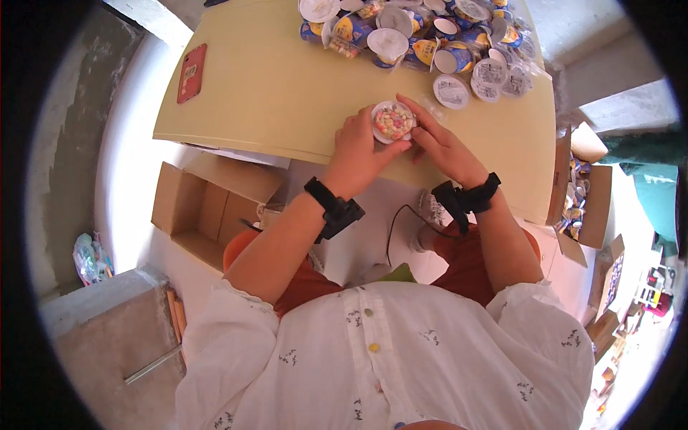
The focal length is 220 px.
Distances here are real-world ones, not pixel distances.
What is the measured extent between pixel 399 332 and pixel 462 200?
0.205 m

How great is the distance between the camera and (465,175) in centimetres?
27.1

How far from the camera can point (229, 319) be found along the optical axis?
202mm

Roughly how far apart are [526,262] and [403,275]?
30.0 cm

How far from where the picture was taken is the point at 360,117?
296mm

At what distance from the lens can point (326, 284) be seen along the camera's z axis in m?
0.457

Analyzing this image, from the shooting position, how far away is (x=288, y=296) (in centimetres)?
35.7

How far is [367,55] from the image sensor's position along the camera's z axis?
33.6cm

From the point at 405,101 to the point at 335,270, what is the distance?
0.643 m

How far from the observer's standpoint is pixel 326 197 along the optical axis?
27.5 centimetres

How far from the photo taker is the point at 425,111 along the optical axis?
28.1 cm

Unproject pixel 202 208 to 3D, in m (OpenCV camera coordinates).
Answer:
(-0.610, -0.019, 0.703)

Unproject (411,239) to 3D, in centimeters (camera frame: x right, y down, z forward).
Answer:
(18.8, 9.0, 76.2)

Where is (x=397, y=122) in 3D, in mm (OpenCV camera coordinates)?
(54, -126, 283)

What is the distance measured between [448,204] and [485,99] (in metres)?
0.229

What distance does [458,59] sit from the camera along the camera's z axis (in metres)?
0.275
